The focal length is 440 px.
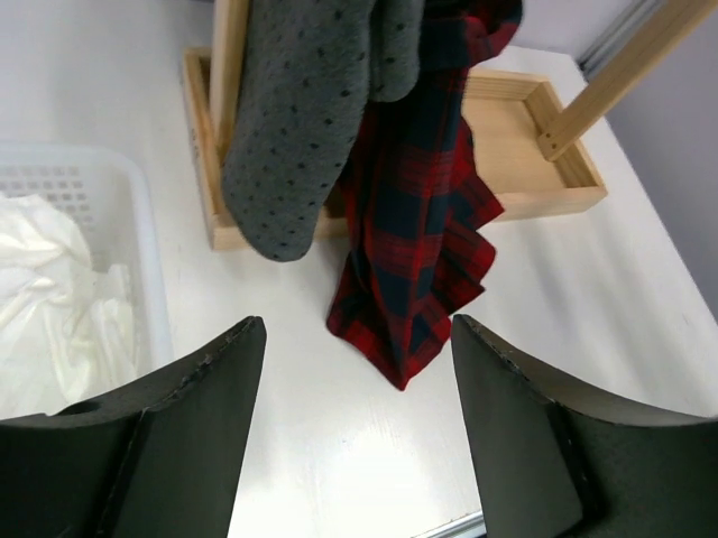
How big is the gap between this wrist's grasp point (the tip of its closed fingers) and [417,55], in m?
0.175

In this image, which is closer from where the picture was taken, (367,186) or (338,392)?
(367,186)

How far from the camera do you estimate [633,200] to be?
74.4 cm

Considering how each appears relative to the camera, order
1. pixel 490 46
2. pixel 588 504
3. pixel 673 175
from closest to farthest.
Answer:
pixel 588 504
pixel 490 46
pixel 673 175

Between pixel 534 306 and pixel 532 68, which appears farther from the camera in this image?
pixel 532 68

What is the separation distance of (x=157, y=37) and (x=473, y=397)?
0.595 m

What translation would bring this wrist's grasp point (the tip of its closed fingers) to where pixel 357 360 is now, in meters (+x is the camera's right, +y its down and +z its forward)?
(-0.004, 0.073, 0.301)

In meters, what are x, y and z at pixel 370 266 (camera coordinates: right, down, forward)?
(0.007, -0.006, 0.404)

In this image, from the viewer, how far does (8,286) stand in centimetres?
36.4

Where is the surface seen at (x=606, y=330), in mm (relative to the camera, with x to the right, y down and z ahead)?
(335, 79, 598)

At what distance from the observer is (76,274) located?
384 mm

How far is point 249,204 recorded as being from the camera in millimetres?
340

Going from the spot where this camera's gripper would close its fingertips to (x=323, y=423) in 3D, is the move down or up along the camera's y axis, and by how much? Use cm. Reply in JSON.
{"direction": "down", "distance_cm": 12.5}

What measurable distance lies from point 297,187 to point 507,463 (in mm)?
240

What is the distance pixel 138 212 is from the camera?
346mm

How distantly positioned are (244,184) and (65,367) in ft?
0.693

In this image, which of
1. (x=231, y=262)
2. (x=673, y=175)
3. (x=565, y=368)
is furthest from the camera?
(x=673, y=175)

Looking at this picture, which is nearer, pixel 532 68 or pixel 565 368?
pixel 565 368

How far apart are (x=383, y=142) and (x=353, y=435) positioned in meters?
0.269

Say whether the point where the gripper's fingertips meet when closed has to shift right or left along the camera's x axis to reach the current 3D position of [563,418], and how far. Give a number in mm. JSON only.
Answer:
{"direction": "right", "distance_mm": 33}

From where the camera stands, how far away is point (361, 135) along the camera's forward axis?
1.170ft

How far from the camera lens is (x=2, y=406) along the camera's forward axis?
33.2 cm

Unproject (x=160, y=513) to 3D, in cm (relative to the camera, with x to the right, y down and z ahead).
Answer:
(-3.5, 4.1, 7.4)

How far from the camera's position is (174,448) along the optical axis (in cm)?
7.7

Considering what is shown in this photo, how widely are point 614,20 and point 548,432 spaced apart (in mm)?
1046

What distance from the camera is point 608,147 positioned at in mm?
784

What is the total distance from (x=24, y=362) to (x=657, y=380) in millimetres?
729
